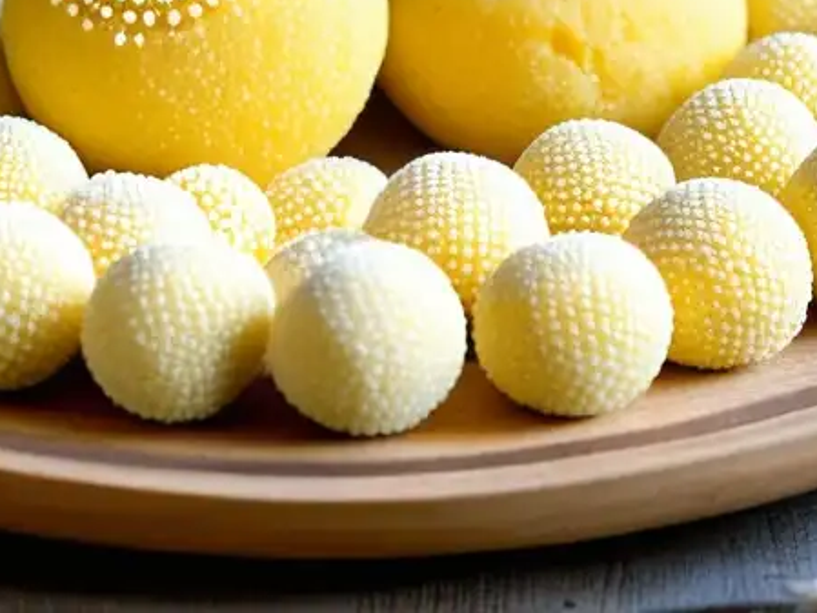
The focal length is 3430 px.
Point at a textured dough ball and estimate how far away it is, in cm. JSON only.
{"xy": [197, 8], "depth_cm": 64.3}
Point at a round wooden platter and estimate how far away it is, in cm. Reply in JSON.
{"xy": [262, 442], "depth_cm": 57.6}
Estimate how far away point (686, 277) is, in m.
0.593
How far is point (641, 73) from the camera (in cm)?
66.9
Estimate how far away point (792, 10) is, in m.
0.703
